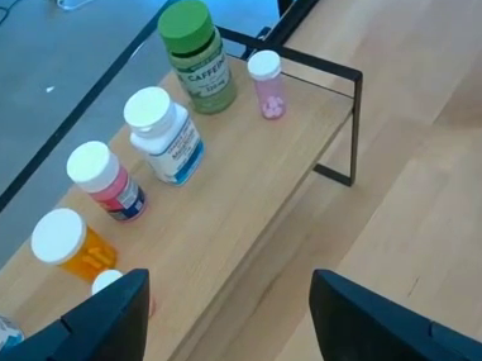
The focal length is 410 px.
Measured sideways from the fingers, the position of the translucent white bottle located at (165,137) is 1.3 inches to the left.
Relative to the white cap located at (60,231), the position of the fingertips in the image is lower.
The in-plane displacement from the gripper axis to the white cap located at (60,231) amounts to 4.4 inches to the left and 2.3 inches down.
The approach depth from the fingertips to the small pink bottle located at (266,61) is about 10.3 inches.
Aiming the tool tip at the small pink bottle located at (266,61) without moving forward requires 2.0 inches to the right and 2.6 inches up.
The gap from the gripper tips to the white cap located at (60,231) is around 9.3 inches.
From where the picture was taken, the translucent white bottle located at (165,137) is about 13.0 inches away.
